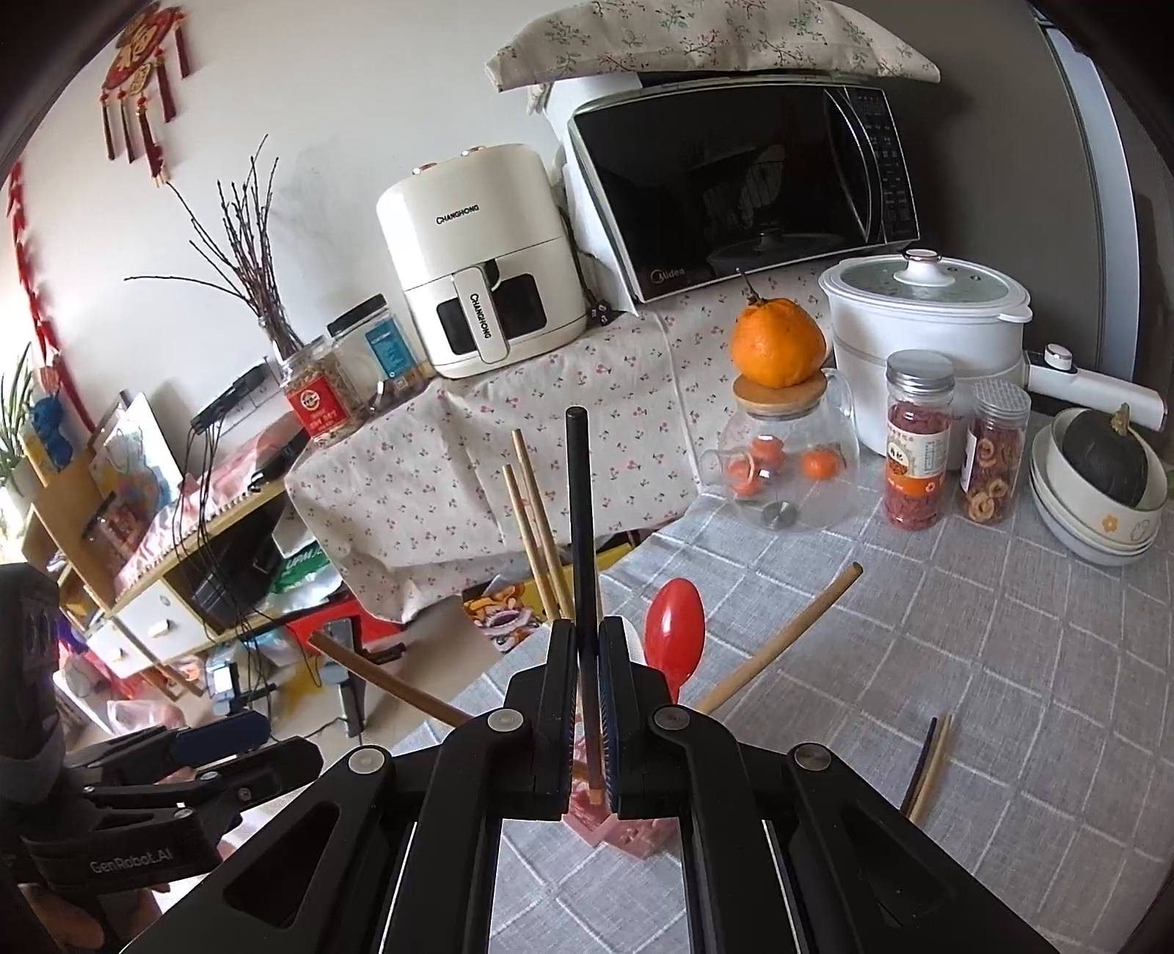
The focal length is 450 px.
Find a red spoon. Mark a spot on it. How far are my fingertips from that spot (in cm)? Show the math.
Where the fingertips would meet: at (593, 641), depth ≈ 12.9 cm
Red spoon: at (674, 624), depth ≈ 15.7 cm
Forward = object depth − fingertip depth = 15.7 − 12.9 = 2.8 cm
Right of the fingertips ≈ 2.9 cm
Down from the fingertips ≈ 0.2 cm
Distance = √(forward² + right² + down²) = √(2.8² + 2.9² + 0.2²) = 4.0 cm
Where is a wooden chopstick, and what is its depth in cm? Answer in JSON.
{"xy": [919, 809], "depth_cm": 17.0}
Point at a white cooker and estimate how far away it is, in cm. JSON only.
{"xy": [907, 286], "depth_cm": 30.9}
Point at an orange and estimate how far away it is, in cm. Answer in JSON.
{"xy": [776, 346], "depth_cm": 30.1}
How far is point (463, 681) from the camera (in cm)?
71.2
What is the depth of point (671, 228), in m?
0.424
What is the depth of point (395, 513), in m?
0.625
